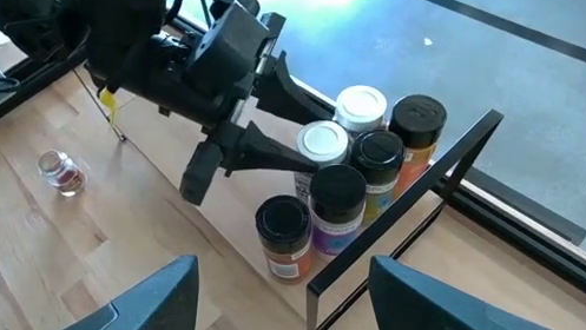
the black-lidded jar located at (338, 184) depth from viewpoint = 31 centimeters.
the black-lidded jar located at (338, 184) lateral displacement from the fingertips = Right by 6 centimeters.
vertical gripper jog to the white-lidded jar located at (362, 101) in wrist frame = Up by 2 centimeters.
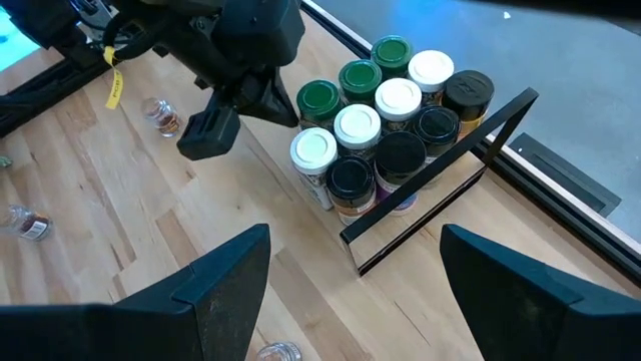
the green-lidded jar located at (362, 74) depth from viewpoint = 33 centimeters.
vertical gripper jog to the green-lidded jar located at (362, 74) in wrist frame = Up by 4 centimeters.
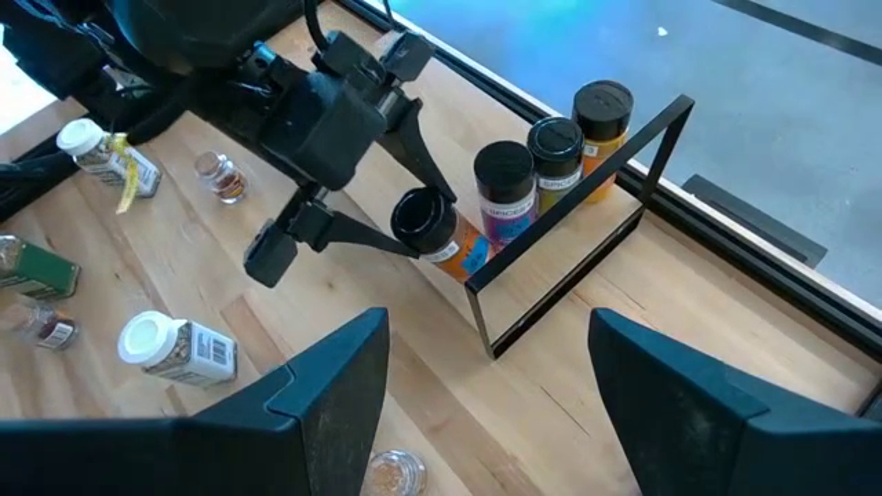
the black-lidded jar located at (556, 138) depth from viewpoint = 34 centimeters.
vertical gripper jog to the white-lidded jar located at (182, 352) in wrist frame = Down by 16 centimeters.
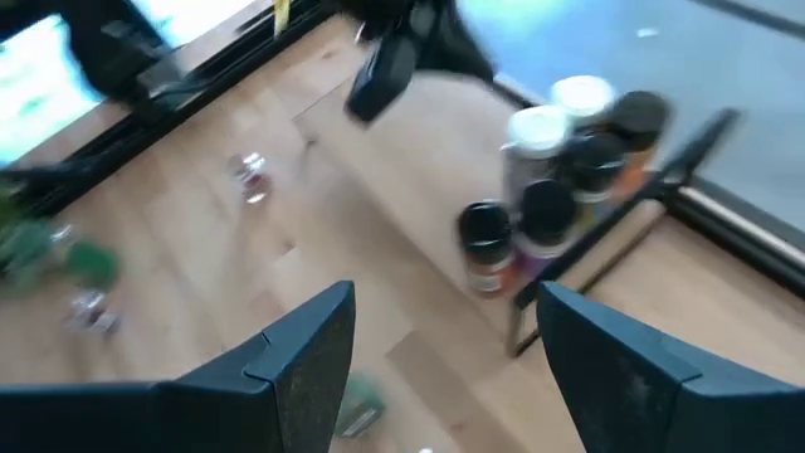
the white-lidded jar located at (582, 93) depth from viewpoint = 33 centimeters.
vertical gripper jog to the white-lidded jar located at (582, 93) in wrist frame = Up by 4 centimeters.
